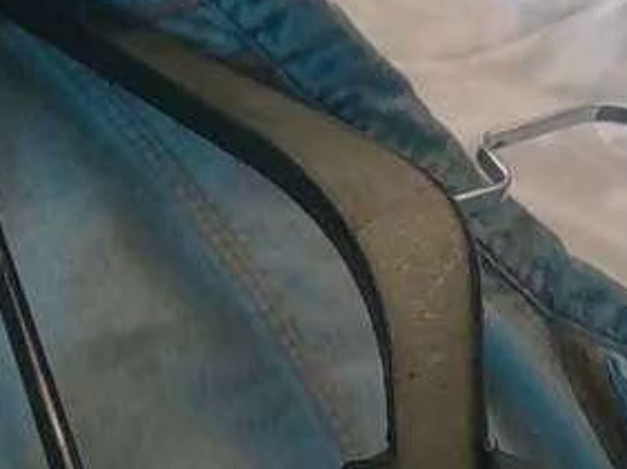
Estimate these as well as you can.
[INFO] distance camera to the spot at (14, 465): 25.6 centimetres.
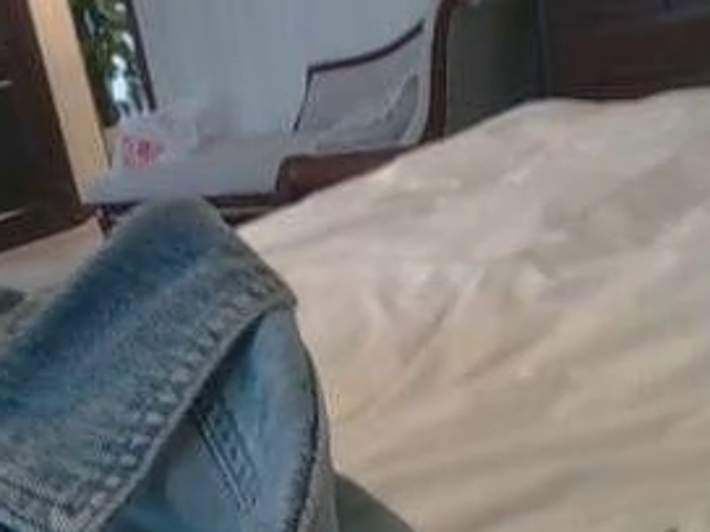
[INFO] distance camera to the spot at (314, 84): 418.2 centimetres.
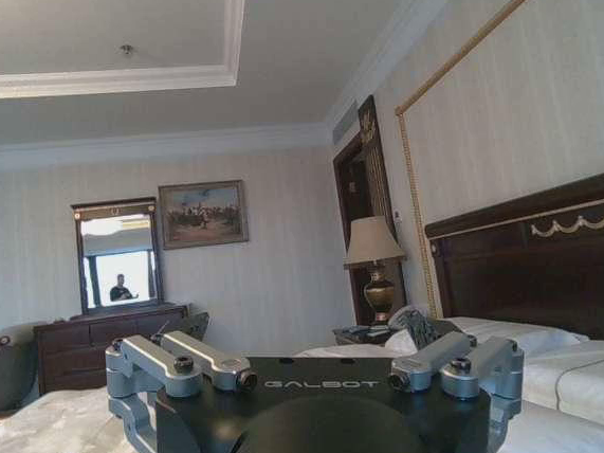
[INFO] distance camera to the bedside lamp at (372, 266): 283.1 centimetres.
